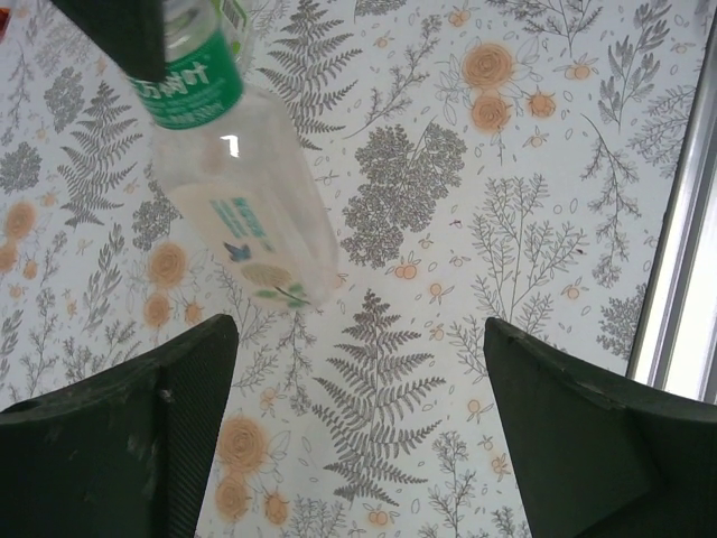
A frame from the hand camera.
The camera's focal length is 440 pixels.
the metal rail at pixel [672, 224] distance from viewpoint - 302 mm
depth at the green-and-white label at pixel [192, 90] - 158 mm
the surface at [93, 70] distance to camera - 466 mm
distance between the green-and-white label at pixel [192, 90] and the bottle at pixel [247, 213] - 56 mm
